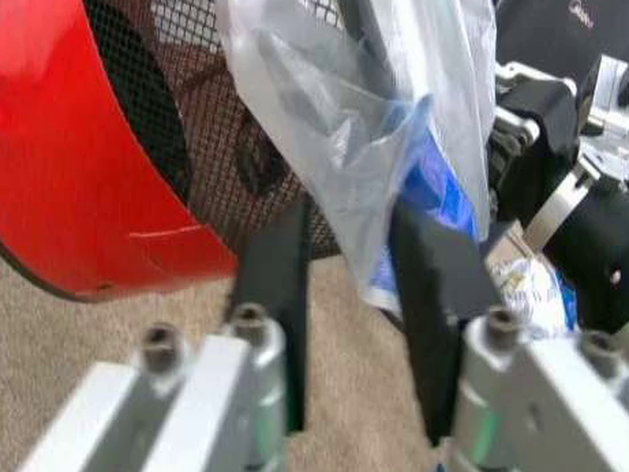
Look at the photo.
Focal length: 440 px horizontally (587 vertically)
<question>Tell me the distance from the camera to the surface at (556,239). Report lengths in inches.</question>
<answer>Somewhere near 10.9 inches.</answer>
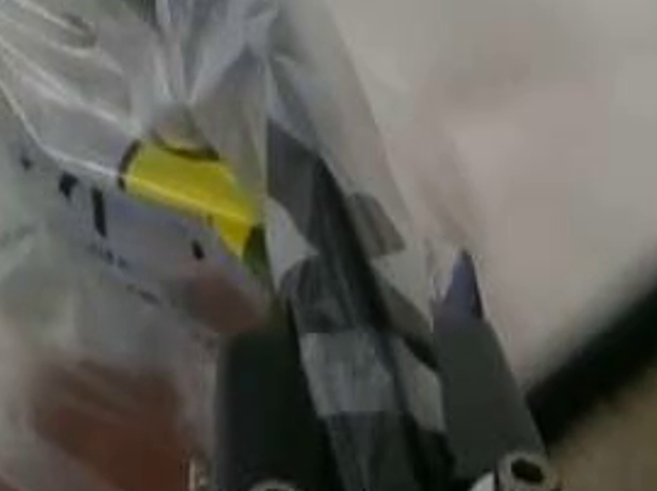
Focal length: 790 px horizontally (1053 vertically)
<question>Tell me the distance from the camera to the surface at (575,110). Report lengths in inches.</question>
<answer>Somewhere near 16.6 inches.</answer>
